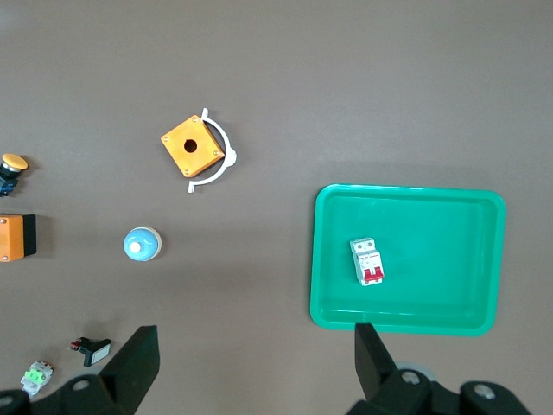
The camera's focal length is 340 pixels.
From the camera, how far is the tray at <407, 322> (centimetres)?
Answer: about 60.7 cm
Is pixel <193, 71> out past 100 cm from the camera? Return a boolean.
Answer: false
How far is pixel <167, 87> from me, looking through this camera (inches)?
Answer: about 23.6 in
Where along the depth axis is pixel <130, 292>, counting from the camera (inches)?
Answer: about 25.1 in
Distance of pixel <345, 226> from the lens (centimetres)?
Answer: about 61.2 cm
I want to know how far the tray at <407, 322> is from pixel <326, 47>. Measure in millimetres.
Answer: about 513 mm
